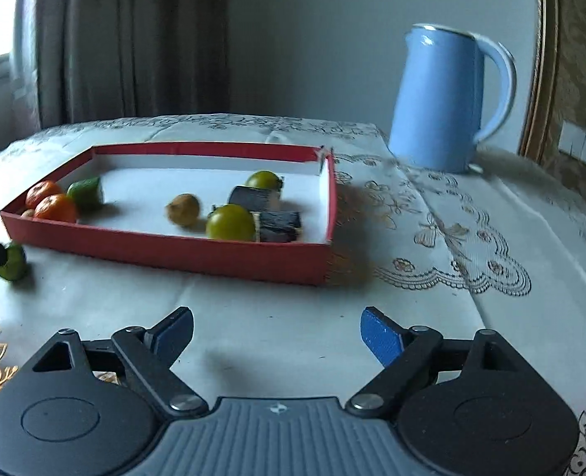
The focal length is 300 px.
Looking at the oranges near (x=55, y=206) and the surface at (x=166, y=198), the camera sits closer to the oranges near (x=55, y=206).
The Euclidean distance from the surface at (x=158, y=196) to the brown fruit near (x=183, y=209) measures 7.4 cm.
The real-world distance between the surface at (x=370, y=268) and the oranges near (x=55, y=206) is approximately 27.1 cm.
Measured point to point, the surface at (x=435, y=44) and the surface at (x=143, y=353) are 49.8 cm apart.
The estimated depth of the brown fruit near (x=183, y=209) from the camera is 24.6 cm.
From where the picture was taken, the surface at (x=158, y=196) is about 29.8 cm away.
